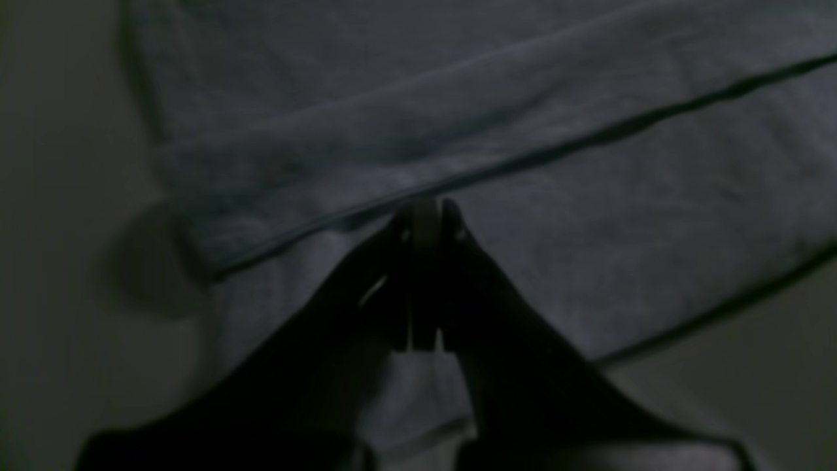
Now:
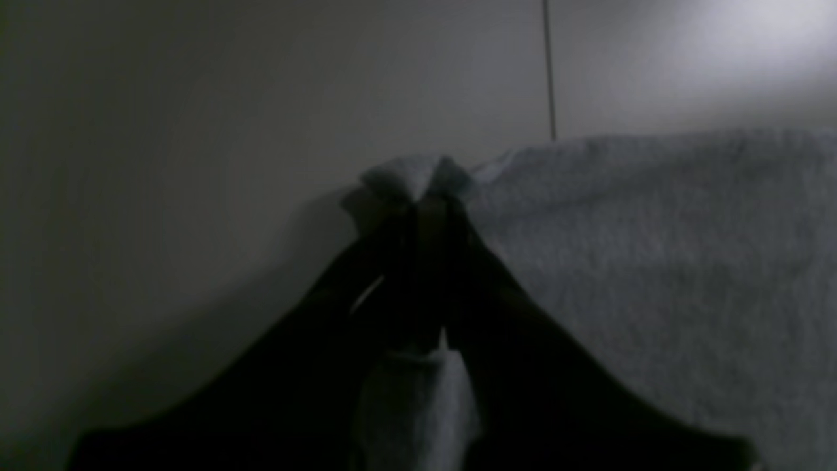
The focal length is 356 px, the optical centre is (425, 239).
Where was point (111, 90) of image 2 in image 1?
[18, 30]
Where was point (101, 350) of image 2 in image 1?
[15, 168]
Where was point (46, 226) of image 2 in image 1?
out of view
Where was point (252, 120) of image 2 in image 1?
[90, 19]
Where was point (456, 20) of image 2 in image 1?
out of view
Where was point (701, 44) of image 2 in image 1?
out of view
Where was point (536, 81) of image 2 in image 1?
out of view
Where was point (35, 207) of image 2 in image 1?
out of view
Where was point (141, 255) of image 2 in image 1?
[35, 109]
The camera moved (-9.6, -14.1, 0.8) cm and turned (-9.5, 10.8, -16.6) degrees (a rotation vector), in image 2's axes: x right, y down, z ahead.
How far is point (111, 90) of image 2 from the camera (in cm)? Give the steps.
Same point in image 1: (18, 30)
Lens distortion: too large to triangulate
Depth ≈ 10.0 cm
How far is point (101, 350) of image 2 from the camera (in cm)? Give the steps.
Same point in image 1: (15, 168)
Lens distortion: too large to triangulate
Depth ≈ 10.0 cm
